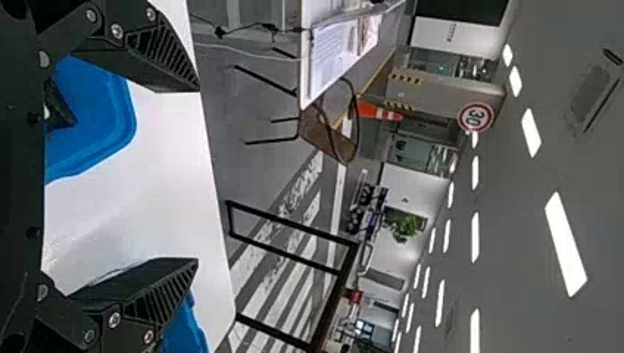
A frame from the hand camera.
What's the distance to pixel (417, 52) from the camera position, in m? Tell me briefly.
Answer:
Somewhere near 9.83 metres.
I'm trying to figure out if pixel (567, 278) or pixel (504, 44) is closer to the camera. Which? Tell me briefly.
Answer:
The closer one is pixel (567, 278).
what is distance of pixel (340, 290) to the camera
Give it in m. Tell me briefly.
Answer:
About 1.65 metres from the camera.
Calculate the distance from pixel (567, 278) to pixel (439, 83). Give it in m. Tell me briefly.
Answer:
~5.84 metres
Range to pixel (386, 290), in m? Tell me briefly.
Answer:
8.91 metres from the camera.
Give an estimate of the distance between pixel (417, 52) and pixel (504, 44). Give it in m. Tell me briefly.
Answer:
That's roughly 2.34 metres.
How far off is pixel (532, 325) from whoever took this picture, in m? Tell me briefly.
Answer:
Its depth is about 3.29 metres.
How far is pixel (439, 83) from where the picture was taken, in m? Tell me briefly.
Answer:
Around 7.71 metres.
